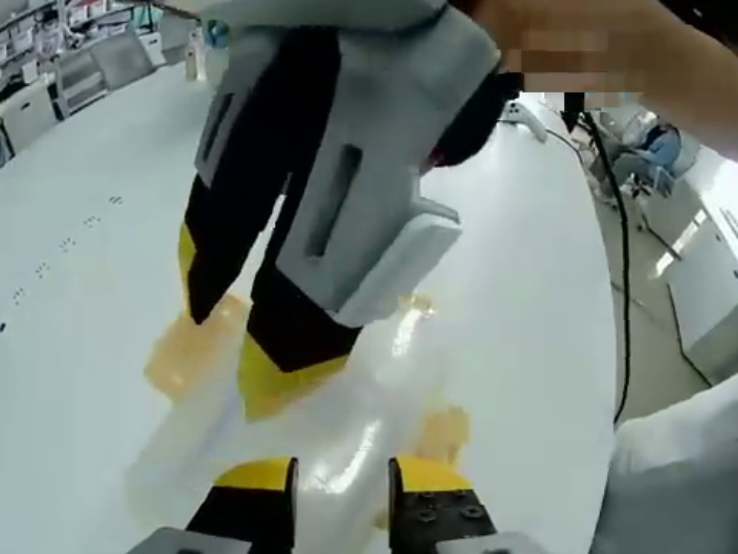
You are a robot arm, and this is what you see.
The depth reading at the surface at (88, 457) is 0.135 meters.
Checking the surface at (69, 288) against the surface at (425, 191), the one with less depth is the surface at (69, 288).
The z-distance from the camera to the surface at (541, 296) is 0.302 meters.
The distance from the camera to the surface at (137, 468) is 0.144 meters.
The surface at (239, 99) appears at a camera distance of 0.083 meters.
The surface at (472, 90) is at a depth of 0.044 meters.
